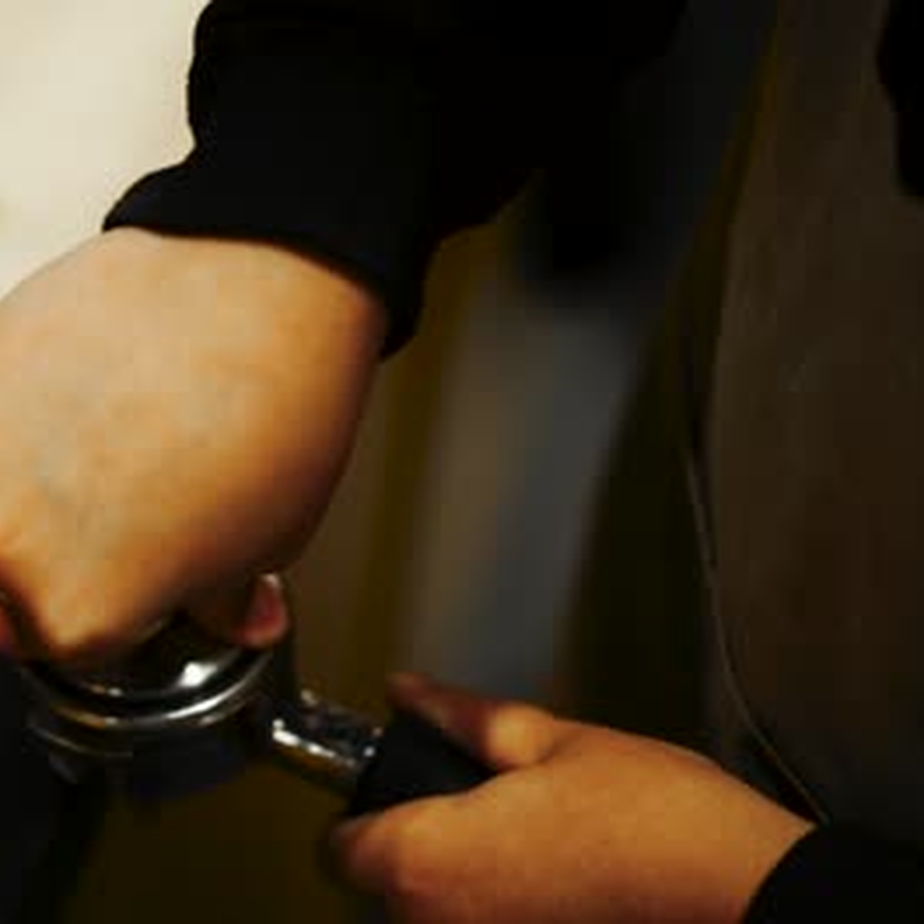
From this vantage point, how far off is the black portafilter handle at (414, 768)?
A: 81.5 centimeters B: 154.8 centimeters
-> A
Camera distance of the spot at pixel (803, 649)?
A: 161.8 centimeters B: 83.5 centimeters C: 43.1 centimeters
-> B
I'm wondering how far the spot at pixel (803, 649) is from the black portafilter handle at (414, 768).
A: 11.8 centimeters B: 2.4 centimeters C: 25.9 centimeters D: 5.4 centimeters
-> A
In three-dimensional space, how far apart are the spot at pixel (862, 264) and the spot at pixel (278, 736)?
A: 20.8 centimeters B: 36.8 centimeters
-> A
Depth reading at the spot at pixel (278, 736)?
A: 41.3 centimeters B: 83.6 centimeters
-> B
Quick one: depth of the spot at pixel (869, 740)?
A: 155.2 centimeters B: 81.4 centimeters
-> B
